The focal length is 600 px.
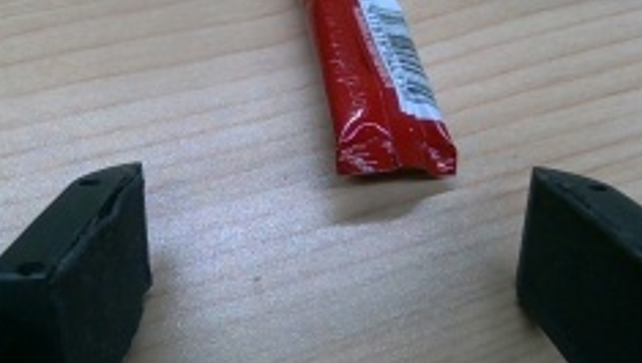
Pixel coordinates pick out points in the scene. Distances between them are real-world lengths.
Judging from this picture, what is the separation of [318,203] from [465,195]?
29mm

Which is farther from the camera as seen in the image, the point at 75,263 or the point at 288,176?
the point at 288,176

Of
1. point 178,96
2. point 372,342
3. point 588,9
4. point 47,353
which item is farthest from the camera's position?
point 588,9

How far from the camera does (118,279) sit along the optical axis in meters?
0.079

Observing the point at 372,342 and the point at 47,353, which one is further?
the point at 372,342

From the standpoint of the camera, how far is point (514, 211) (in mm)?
119

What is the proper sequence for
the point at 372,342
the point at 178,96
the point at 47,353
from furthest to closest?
the point at 178,96, the point at 372,342, the point at 47,353

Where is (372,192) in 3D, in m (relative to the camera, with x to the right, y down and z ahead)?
(0.010, 0.002, 0.118)

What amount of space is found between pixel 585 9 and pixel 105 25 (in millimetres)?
115

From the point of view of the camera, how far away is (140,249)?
8.8cm

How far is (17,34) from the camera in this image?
131 mm

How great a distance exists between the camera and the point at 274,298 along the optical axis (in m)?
0.106

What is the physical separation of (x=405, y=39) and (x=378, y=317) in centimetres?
5.6

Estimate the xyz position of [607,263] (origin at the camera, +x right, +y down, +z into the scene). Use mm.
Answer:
(34, 10, 73)

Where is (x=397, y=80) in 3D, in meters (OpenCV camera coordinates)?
(0.014, -0.019, 0.115)

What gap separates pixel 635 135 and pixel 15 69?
13.5 centimetres

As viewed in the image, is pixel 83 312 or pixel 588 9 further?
pixel 588 9

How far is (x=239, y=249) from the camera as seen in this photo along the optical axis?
4.35 inches

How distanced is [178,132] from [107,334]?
0.179 feet

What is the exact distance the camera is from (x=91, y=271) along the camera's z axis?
71 millimetres

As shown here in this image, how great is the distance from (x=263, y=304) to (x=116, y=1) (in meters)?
0.082

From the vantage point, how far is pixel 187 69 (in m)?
0.129

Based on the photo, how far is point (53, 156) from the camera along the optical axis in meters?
0.116
